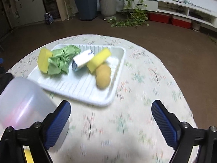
> Width across the rounded tan sponge at (x=103, y=78), please. Use centimeters. Answer in JSON.
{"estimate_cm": 3.5}
> Find which of the white ribbed tray at (x=110, y=95) and the tissue pack at (x=82, y=60) lies farther from the camera. Answer in JSON.
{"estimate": "tissue pack"}
> Give the 3D distance separating the crumpled green cloth at (x=62, y=58) and the tissue pack at (x=82, y=60). Use centimeters. Answer in JSON.
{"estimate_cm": 7.6}
> Could you tell me how far apart the translucent plastic container at (x=24, y=105) and the rounded tan sponge at (x=103, y=78) really are in centimeters? Answer in JSON.
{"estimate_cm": 17.6}
